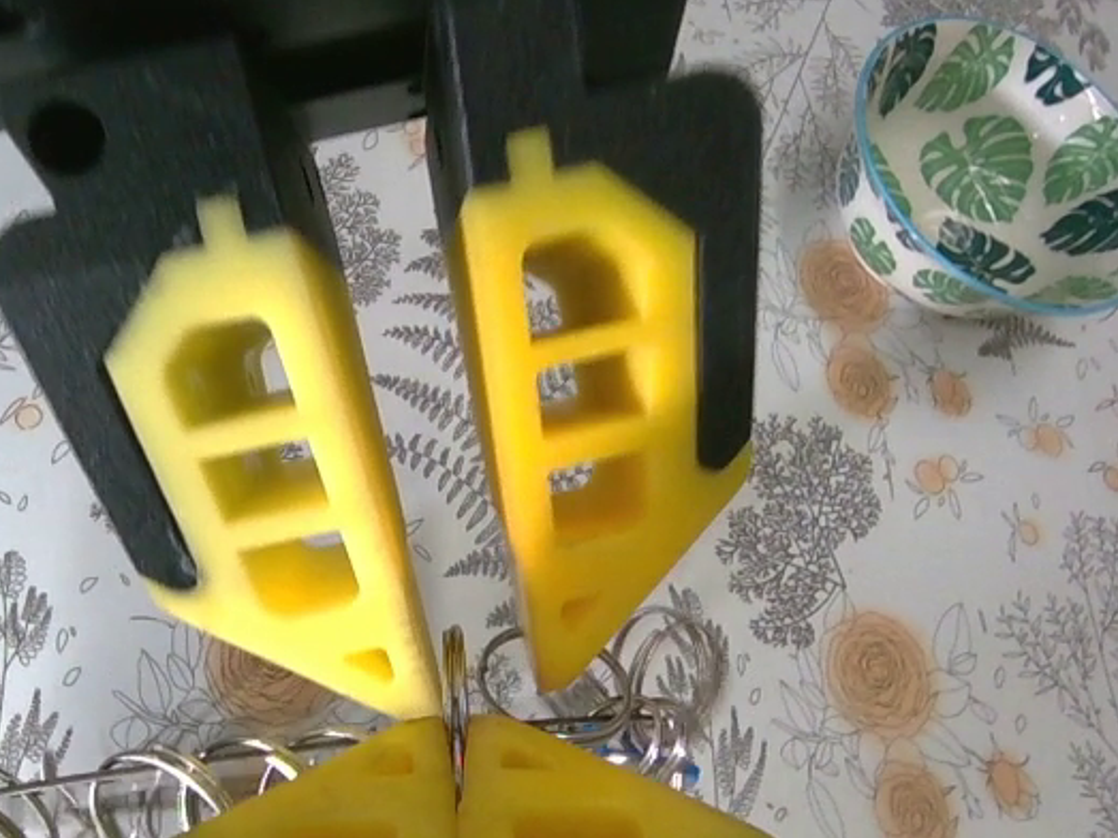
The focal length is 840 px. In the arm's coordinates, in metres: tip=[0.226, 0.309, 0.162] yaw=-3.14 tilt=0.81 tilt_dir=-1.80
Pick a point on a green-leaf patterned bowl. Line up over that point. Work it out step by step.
Green-leaf patterned bowl: pixel (982, 157)
Where the gripper would land: (322, 749)
Error right in the picture ≈ 0.254 m
Error up in the picture ≈ 0.220 m
Picture right, in the arm's axes = (cos(yaw), sin(yaw)) = (cos(-3.14), sin(-3.14)) = (-1.000, -0.002)
Picture up, in the arm's axes = (-sin(yaw), cos(yaw)) = (0.002, -1.000)
Move = error right × picture right + error up × picture up = 0.254 × (-1.000, -0.002) + 0.220 × (0.002, -1.000) = (-0.254, -0.221) m
New position = tip + move = (0.226, 0.309) + (-0.254, -0.221) = (-0.028, 0.088) m
Length of the move = √((-0.254)² + (-0.221)²) = 0.337 m
Already lined up (within 0.02 m)? 0.337 ≥ 0.02, so no
